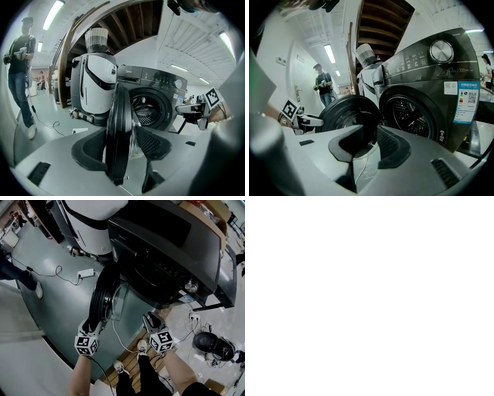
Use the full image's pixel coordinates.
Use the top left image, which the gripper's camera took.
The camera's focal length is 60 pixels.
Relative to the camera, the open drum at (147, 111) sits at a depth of 48.7 centimeters.
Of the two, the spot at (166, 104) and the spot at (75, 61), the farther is the spot at (75, 61).
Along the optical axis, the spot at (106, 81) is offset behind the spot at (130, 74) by 29.3 centimeters.
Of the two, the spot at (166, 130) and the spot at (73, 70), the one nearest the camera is the spot at (166, 130).
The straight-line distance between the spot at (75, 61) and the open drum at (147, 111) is 111.3 centimeters.
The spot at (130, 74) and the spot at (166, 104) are 37.0 centimeters apart.
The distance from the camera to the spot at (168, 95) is 36.6 centimeters.
